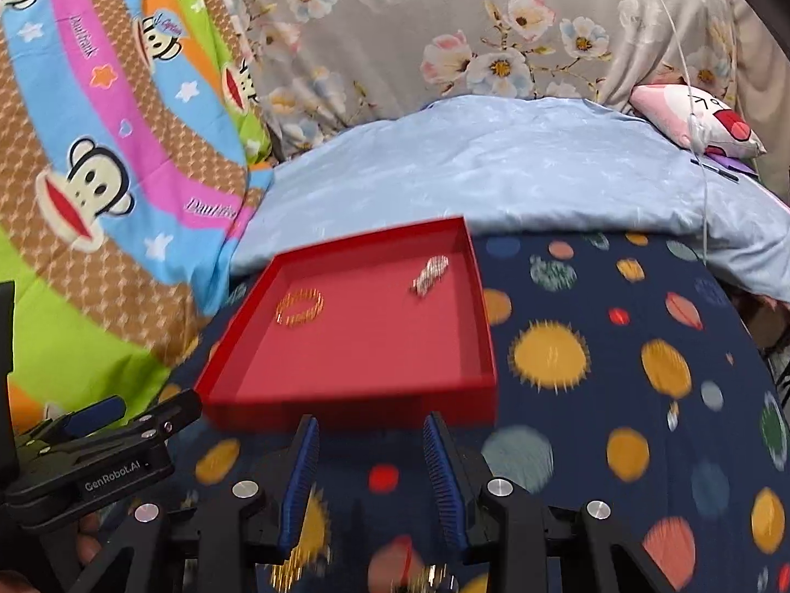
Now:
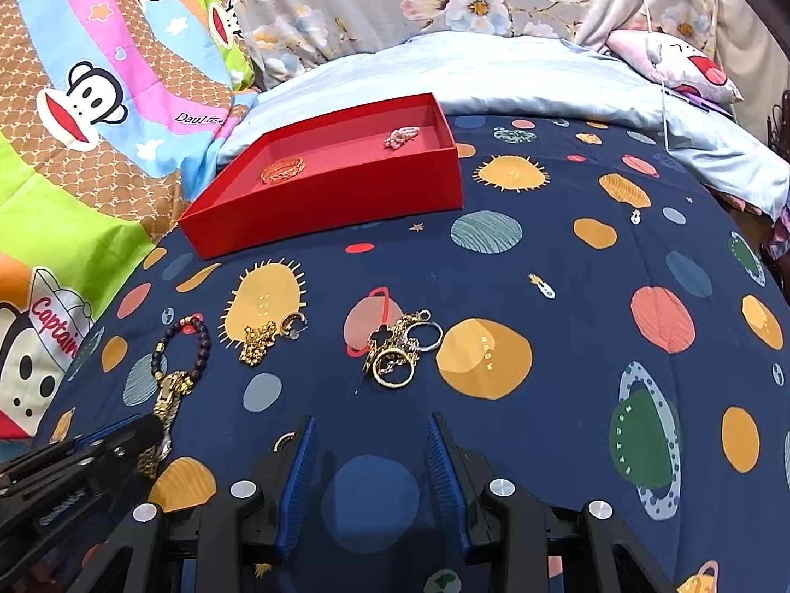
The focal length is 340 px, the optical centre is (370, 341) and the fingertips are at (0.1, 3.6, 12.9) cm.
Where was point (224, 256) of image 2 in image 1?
[242, 434]
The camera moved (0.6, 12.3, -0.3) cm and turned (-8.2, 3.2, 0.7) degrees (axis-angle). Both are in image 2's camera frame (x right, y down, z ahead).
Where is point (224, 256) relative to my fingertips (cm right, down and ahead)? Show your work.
Same point in image 1: (242, 434)
Lens distortion: too large to triangulate
Depth by eye ≈ 28.3 cm
Right of the camera ≈ -13.3 cm
Down from the camera ≈ -7.8 cm
Offset = (right, down, depth) - fingertips = (-13.3, -7.8, 28.3) - (0.1, 3.6, 12.9) = (-13.4, -11.4, 15.4) cm
Between the fingers? no
